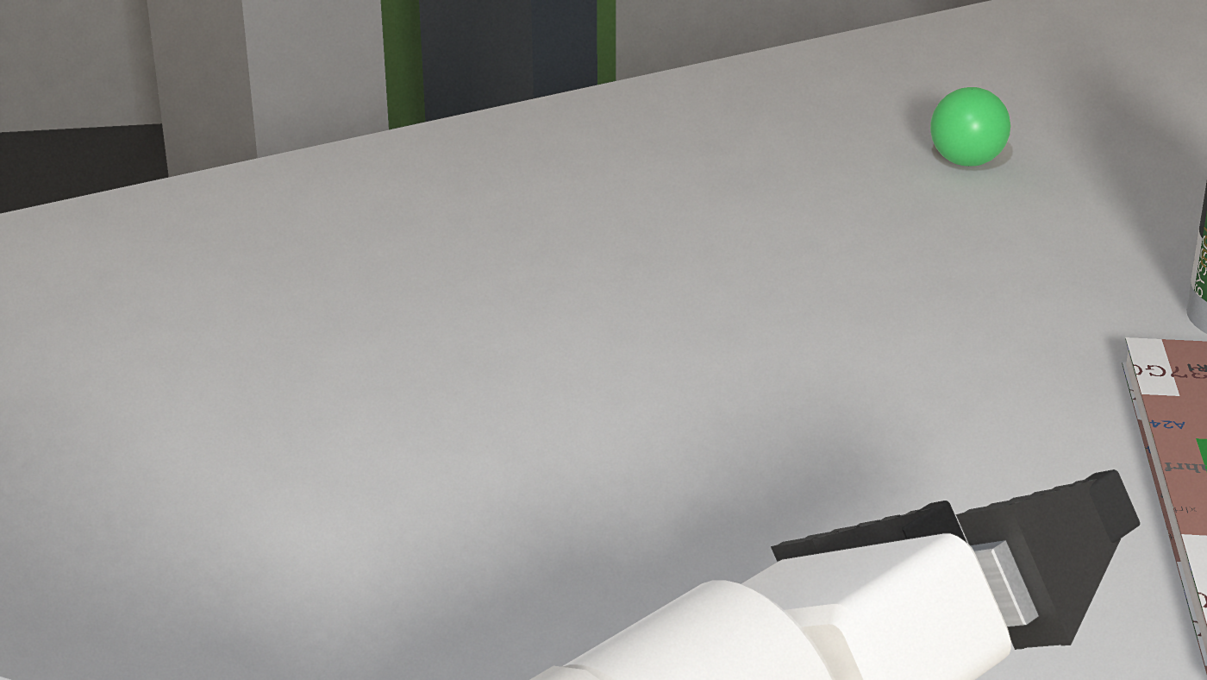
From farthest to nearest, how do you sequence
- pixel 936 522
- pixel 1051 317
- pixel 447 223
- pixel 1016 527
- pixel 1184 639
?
pixel 447 223 > pixel 1051 317 > pixel 1184 639 > pixel 936 522 > pixel 1016 527

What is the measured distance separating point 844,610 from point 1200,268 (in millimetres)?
453

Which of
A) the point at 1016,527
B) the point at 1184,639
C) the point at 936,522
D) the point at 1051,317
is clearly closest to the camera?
the point at 1016,527

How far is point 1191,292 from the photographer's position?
857mm

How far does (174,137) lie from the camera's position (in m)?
2.571

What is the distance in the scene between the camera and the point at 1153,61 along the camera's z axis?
3.831 ft

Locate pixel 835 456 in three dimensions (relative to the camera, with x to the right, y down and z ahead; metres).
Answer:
(0.094, 0.047, 0.755)

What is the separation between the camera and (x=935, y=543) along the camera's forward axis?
476 millimetres

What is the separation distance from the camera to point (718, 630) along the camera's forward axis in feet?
1.502

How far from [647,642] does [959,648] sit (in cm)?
7.9

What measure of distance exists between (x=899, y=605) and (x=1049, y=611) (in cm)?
4.4

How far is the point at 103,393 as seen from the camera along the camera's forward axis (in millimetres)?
804

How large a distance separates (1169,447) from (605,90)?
0.491 m

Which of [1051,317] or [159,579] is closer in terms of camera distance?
[159,579]

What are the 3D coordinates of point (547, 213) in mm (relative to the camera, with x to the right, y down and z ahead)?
(-29, -65, 968)

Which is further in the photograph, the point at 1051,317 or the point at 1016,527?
the point at 1051,317

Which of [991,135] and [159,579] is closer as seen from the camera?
[159,579]

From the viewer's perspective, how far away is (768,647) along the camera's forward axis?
1.496 feet

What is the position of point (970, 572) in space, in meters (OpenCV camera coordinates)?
(0.093, 0.059, 0.474)

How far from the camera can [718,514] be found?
718 millimetres

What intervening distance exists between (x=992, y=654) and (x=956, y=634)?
1.3cm

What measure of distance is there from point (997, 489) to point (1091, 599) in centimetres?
24.5

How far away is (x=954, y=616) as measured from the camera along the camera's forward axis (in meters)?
0.468
